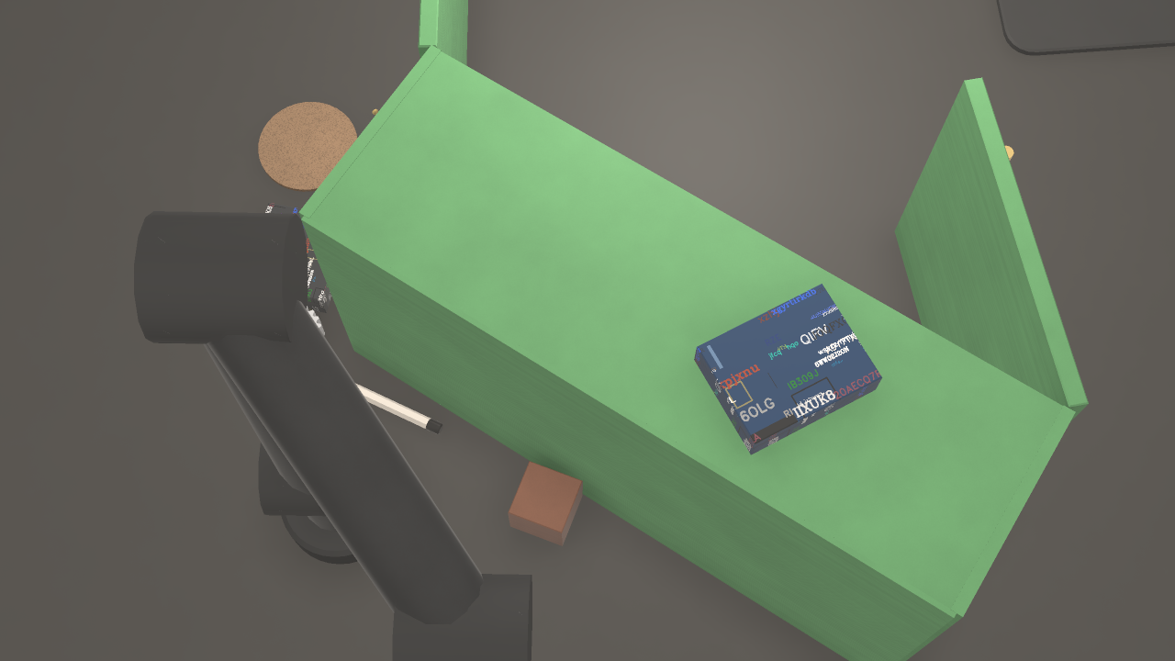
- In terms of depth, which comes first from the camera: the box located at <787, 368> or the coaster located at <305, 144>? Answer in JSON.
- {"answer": "box"}
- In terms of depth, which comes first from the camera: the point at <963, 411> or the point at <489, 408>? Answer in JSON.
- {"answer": "point at <963, 411>"}
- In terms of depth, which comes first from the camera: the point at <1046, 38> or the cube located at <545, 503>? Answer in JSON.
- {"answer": "cube located at <545, 503>"}
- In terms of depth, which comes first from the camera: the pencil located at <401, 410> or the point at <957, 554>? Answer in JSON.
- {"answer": "point at <957, 554>"}
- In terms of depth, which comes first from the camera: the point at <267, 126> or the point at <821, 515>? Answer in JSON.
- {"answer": "point at <821, 515>"}
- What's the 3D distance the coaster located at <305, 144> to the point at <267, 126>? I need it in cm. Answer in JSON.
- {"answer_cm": 4.1}
